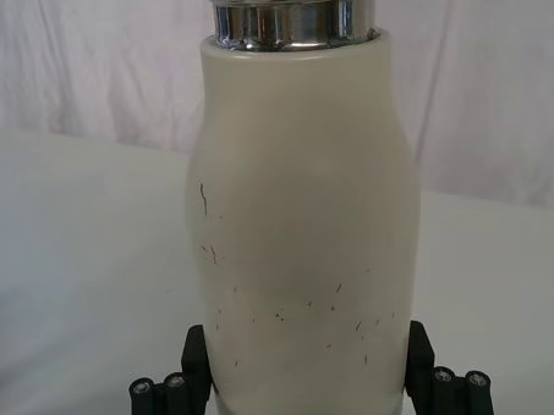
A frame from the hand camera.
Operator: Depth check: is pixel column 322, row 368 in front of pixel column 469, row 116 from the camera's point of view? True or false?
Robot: true
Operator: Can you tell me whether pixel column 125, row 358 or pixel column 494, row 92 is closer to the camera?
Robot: pixel column 125, row 358
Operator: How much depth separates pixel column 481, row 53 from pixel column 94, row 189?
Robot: around 82 millimeters
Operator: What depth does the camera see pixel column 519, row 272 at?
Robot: around 358 millimeters
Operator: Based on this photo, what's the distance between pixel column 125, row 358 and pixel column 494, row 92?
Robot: around 397 millimeters
